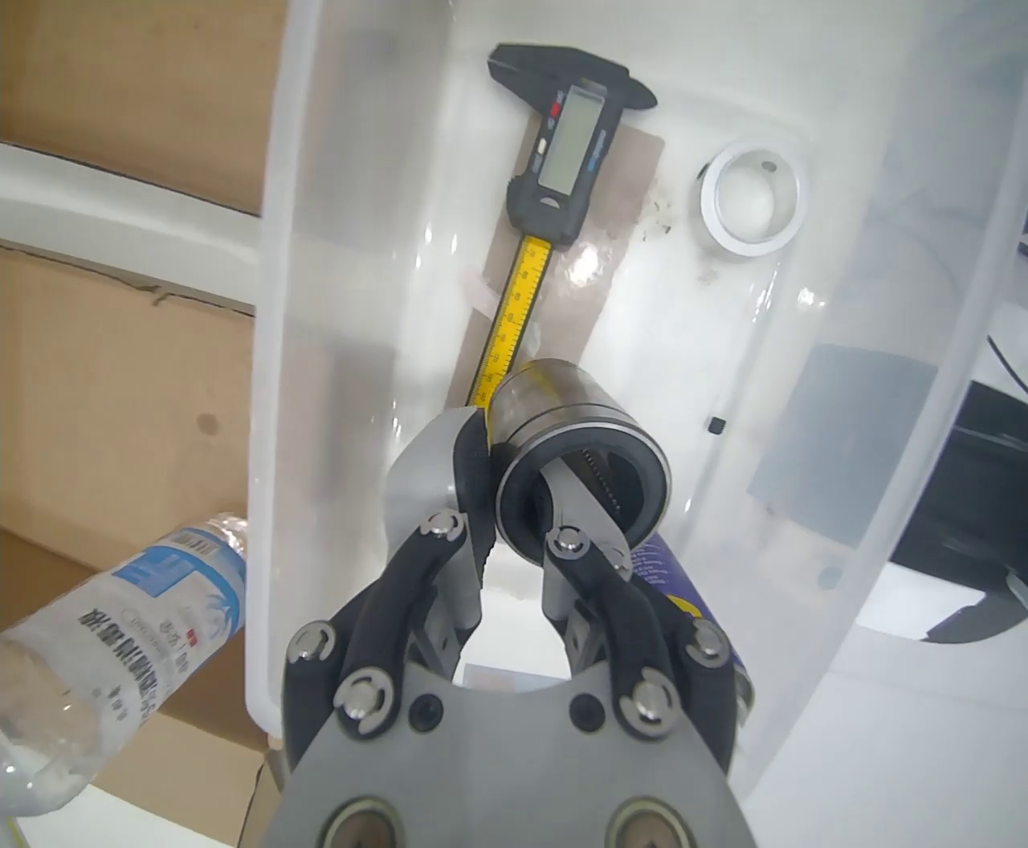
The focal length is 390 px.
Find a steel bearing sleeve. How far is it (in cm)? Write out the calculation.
Position in the image: (579, 441)
Edge pixels: (493, 466), (660, 449)
Size in the image = sqrt((660 - 493)^2 + (466 - 449)^2) = 168 px
Real size ≈ 5.2 cm
Depth = focal length * real size / size in the image = 390 * 5.2 / 168 = 12.1 cm
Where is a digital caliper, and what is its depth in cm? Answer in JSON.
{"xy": [554, 177], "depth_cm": 15.8}
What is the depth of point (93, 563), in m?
0.242
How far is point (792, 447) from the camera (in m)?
0.198
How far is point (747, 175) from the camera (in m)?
0.169
